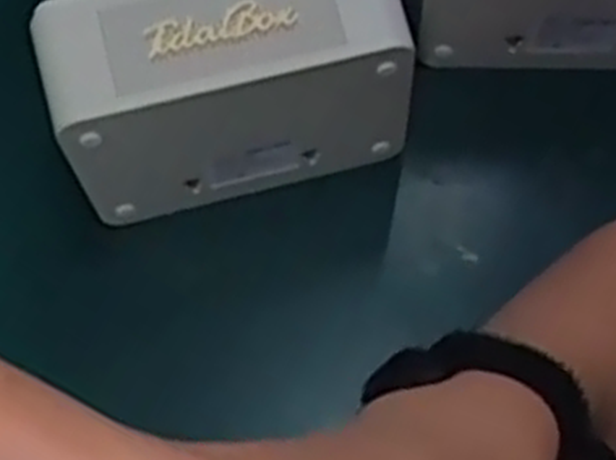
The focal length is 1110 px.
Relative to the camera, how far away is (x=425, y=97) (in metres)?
0.503

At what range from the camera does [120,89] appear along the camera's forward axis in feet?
1.335

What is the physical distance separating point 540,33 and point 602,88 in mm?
45

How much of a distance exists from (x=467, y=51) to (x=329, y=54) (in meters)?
0.117

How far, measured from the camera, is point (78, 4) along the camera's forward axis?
1.377ft

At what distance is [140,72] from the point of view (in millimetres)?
409

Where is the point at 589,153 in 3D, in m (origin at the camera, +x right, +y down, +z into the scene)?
(0.132, -0.036, 0.515)

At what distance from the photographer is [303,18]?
0.413 m

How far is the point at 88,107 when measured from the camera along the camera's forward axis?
405 millimetres

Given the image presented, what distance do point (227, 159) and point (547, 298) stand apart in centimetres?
16.2

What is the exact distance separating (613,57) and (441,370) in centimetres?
28.0

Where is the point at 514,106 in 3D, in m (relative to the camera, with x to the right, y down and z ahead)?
(0.096, -0.057, 0.510)

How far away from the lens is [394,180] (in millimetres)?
515

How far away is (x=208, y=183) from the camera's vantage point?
18.95 inches

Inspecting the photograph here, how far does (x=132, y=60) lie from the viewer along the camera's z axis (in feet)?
1.347

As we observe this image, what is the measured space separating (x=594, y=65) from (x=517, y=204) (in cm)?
7.3

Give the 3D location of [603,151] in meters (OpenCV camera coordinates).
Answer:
(0.139, -0.037, 0.515)
